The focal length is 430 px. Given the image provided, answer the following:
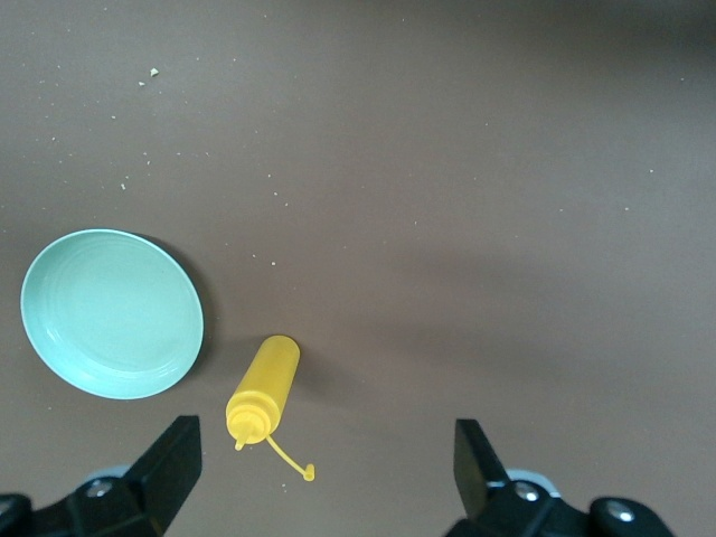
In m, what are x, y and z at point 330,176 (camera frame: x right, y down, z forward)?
(-0.032, -0.099, 0.453)

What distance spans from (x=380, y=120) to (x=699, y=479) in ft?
1.95

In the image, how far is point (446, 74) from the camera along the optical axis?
426 mm

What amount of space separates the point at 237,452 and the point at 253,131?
0.39 metres

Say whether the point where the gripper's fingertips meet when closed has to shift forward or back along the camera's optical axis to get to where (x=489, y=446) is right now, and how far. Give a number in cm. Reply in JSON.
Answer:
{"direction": "back", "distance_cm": 3.9}

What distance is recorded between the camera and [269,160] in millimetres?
450

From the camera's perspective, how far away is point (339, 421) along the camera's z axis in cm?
52.9

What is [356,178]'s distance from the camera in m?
0.45

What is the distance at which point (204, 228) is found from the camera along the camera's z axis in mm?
469

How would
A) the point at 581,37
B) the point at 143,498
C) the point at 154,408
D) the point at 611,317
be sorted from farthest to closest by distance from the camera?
the point at 154,408
the point at 611,317
the point at 581,37
the point at 143,498

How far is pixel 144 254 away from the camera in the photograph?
470 millimetres

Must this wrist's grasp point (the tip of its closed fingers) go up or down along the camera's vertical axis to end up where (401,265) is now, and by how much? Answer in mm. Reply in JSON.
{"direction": "up", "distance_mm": 65}

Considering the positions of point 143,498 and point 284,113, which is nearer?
point 143,498

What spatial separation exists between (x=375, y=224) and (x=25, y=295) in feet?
1.27

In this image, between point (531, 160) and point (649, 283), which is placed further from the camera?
point (649, 283)

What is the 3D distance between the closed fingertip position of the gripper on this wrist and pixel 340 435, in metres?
0.40

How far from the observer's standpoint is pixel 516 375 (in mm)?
510

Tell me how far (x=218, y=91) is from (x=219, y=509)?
516 mm

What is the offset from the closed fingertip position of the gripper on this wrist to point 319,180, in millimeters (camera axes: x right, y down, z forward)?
(-33, -154, 290)

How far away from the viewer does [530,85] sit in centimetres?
42.8

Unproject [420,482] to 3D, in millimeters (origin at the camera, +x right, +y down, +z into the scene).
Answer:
(76, 272, 552)

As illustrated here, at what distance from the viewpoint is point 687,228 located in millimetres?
462

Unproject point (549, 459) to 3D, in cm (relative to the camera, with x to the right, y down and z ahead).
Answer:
(23.8, 23.8, 54.1)

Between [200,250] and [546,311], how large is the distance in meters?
0.39

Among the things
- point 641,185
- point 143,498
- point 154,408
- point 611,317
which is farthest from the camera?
point 154,408

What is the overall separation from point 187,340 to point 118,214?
0.517ft
